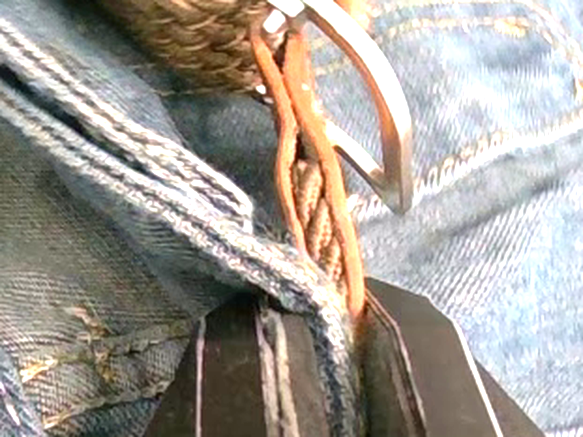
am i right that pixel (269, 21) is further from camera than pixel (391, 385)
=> yes
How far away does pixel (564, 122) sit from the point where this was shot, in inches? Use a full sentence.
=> From the viewpoint of this photo, pixel (564, 122) is 6.1 inches away.
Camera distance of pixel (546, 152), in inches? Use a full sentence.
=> The z-distance from the camera to pixel (546, 152) is 5.9 inches.
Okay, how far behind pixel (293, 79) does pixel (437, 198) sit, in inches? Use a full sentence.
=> Depth-wise, pixel (437, 198) exceeds pixel (293, 79) by 1.4 inches.
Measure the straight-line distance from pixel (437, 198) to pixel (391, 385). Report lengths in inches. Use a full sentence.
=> The distance separating pixel (437, 198) and pixel (391, 385) is roughly 2.6 inches.
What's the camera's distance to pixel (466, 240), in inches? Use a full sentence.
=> Seen from the camera, pixel (466, 240) lies at a depth of 5.0 inches.
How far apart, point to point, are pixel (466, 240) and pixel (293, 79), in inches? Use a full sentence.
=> The real-world distance between pixel (466, 240) and pixel (293, 79) is approximately 1.9 inches.
